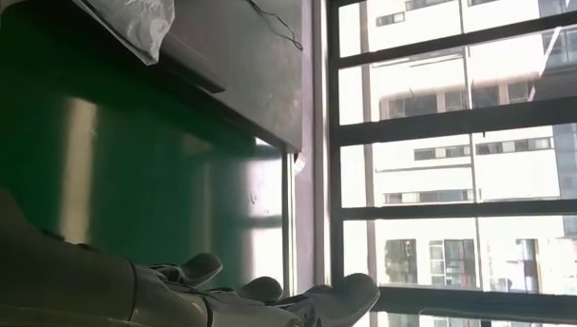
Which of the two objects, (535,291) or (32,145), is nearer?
(32,145)

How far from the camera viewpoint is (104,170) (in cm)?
36.5

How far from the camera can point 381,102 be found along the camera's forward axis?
192.5 cm

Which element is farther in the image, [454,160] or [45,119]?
[454,160]

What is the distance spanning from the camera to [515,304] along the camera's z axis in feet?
5.079

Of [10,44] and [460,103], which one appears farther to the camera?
[460,103]

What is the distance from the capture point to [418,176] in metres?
1.803

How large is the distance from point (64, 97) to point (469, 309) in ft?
5.525

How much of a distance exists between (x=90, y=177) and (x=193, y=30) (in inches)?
7.34

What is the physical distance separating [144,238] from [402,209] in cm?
154.7

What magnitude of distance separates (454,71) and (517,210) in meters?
0.628

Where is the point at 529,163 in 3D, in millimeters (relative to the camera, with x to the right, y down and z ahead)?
(930, 0, 1625)

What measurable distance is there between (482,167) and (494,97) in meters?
0.291

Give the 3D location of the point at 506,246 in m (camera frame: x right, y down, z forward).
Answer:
(0.842, 0.324, 1.613)

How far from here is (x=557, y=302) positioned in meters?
1.496

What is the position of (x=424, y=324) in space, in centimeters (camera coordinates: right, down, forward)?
(56.5, 67.3, 170.2)

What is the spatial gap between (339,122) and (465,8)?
0.716 meters

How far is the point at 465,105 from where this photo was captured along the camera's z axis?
5.786ft

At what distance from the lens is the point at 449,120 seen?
1.782 meters

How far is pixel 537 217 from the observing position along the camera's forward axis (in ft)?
5.203

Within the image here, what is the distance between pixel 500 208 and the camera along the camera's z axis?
1.647 m
